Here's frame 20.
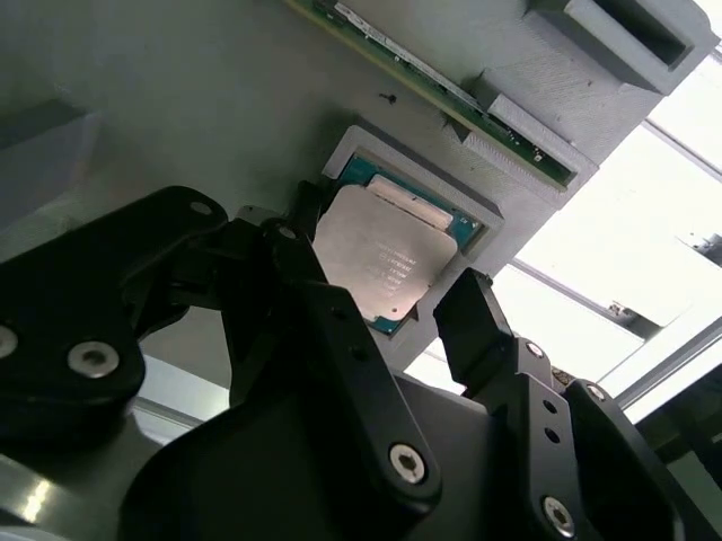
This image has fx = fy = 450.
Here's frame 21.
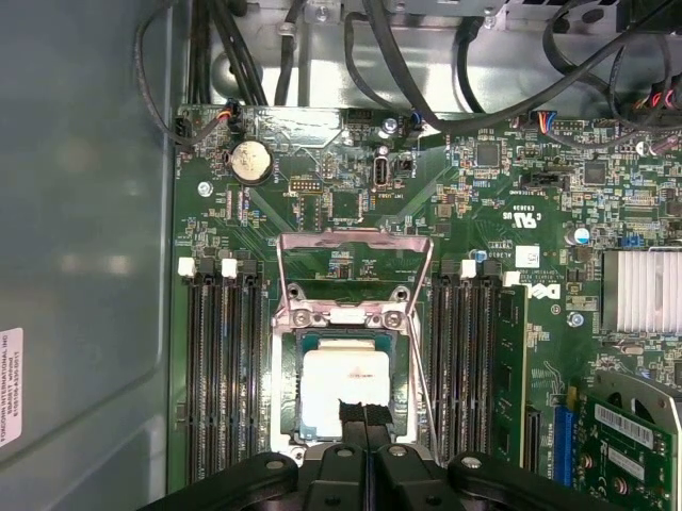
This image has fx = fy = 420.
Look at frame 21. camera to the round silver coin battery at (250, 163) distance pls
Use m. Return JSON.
{"result_m": 0.213}
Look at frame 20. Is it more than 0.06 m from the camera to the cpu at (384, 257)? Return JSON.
{"result": true}
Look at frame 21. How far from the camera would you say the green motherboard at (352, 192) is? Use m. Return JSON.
{"result_m": 0.221}
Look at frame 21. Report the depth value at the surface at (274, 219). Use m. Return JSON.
{"result_m": 0.220}
